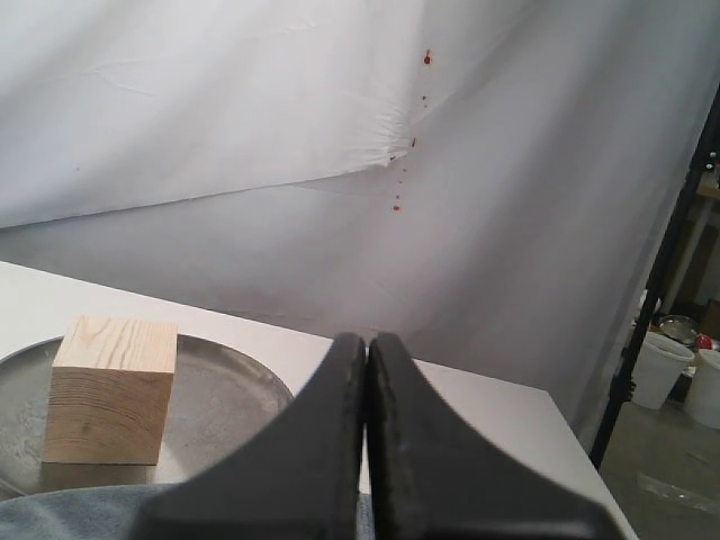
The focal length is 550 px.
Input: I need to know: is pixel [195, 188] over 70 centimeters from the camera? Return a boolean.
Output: true
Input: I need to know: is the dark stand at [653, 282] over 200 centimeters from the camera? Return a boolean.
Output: false
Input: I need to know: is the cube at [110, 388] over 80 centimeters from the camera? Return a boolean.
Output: false
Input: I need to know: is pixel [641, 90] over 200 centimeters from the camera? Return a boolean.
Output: false
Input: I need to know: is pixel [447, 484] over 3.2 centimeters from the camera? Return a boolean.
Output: true
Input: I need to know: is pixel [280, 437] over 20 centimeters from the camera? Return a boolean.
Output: false
